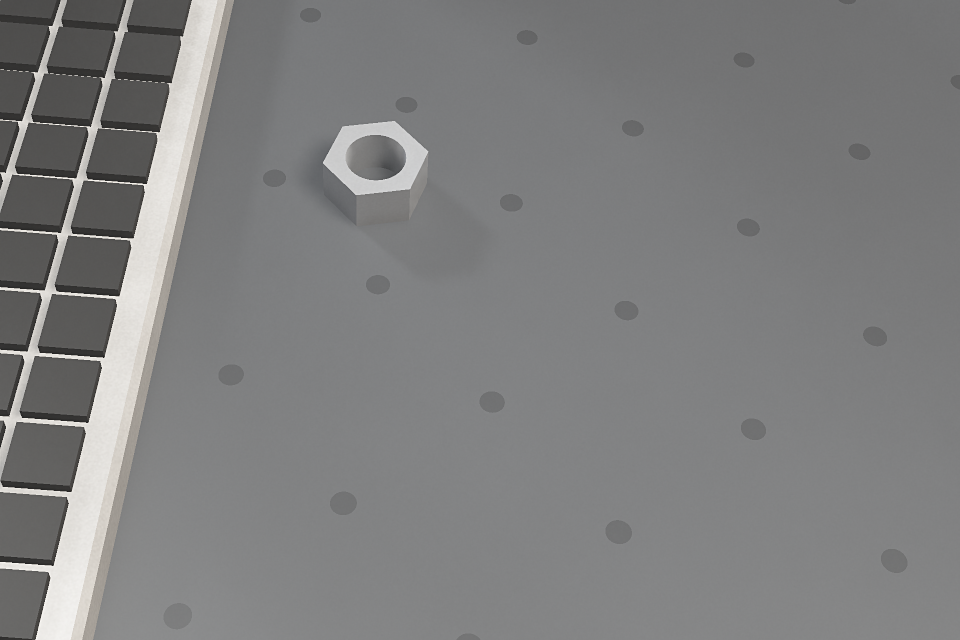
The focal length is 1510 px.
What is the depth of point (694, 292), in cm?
41.4
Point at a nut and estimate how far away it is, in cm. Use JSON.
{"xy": [379, 153], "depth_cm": 42.9}
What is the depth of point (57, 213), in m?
0.395
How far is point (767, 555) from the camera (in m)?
0.368
